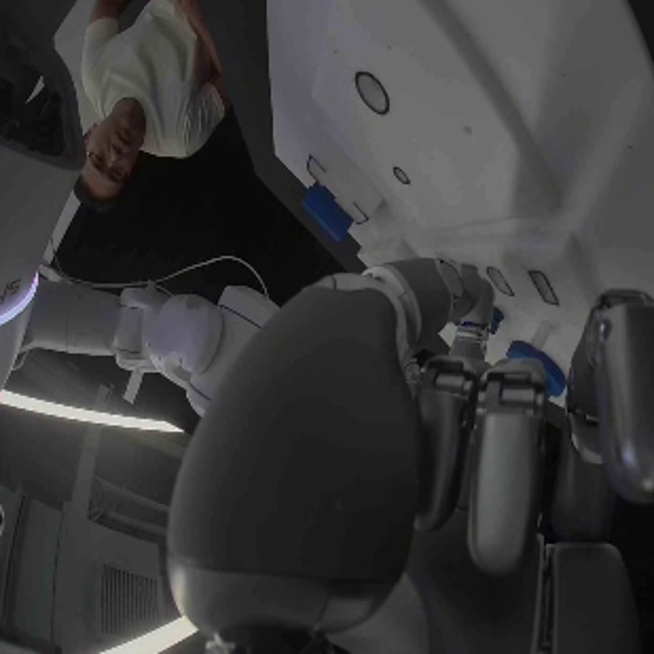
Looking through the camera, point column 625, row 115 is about 0.043 metres away.
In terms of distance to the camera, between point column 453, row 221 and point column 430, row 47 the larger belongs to point column 453, row 221.
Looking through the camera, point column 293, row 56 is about 0.159 metres away.
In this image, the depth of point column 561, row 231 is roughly 0.094 metres.
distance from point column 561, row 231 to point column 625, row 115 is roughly 0.057 metres
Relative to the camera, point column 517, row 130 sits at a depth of 0.078 metres.
